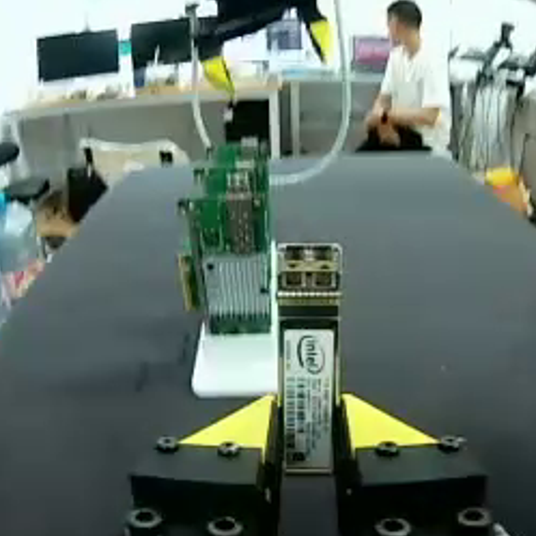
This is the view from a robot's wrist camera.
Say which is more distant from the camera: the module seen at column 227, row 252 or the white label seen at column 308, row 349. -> the module
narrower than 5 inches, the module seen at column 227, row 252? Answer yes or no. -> yes
